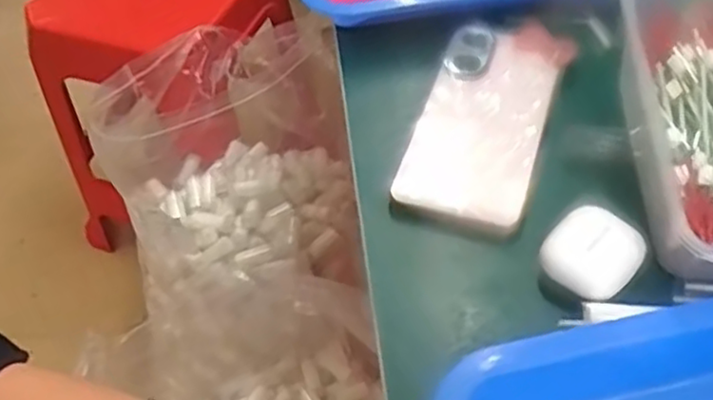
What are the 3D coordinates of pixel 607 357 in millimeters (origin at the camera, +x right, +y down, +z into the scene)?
(113, 71, 316)

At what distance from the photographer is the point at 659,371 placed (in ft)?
1.049

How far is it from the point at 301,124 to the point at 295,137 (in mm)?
25

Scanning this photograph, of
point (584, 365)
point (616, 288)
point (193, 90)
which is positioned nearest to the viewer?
point (584, 365)

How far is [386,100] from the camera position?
0.481 m

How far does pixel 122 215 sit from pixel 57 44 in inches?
14.99

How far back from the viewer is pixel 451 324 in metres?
0.364

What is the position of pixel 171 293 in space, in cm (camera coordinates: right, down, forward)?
(-22.1, 11.1, 84.4)

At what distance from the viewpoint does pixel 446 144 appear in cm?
43.2

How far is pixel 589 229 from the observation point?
1.195 feet

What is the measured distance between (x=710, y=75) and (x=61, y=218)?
4.246 ft

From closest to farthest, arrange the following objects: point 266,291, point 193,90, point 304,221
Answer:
point 266,291 → point 304,221 → point 193,90

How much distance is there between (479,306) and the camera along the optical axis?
36.8cm

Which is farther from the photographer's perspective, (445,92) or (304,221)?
(304,221)

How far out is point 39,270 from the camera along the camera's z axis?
1.454 m

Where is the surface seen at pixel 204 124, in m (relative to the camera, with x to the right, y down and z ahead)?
(-0.222, -0.110, 1.033)

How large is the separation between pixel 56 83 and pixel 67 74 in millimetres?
54

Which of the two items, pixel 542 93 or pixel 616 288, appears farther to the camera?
pixel 542 93

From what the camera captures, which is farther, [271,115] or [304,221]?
[271,115]

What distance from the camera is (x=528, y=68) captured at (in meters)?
0.473

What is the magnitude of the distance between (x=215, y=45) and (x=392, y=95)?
0.586 meters

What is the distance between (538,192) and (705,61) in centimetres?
11.1

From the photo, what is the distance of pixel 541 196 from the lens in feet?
1.322
